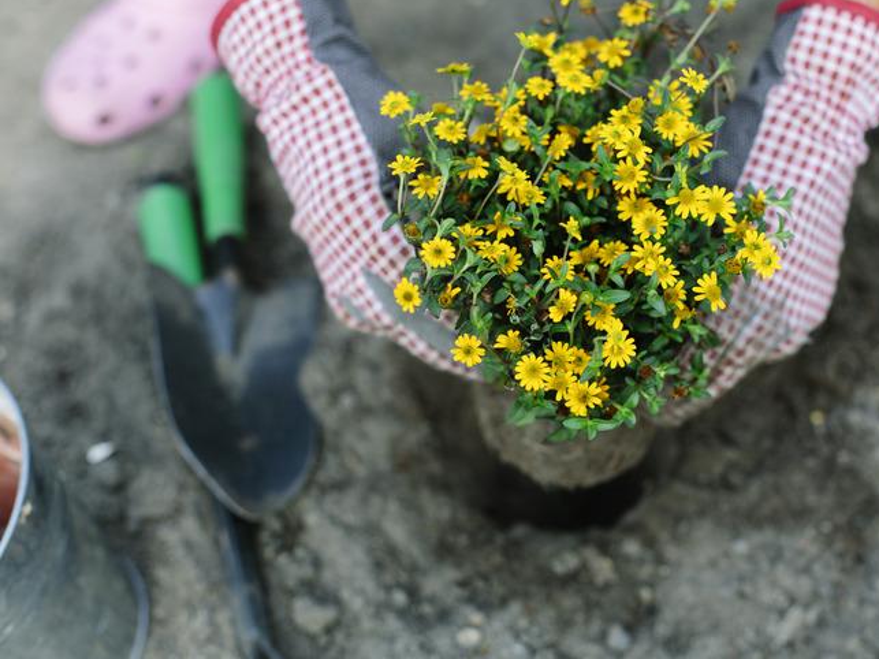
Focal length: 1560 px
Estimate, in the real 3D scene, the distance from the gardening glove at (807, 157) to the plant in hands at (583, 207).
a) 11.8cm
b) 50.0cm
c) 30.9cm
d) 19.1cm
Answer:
a) 11.8cm
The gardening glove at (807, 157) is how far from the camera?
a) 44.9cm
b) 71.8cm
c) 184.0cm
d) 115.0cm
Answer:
b) 71.8cm
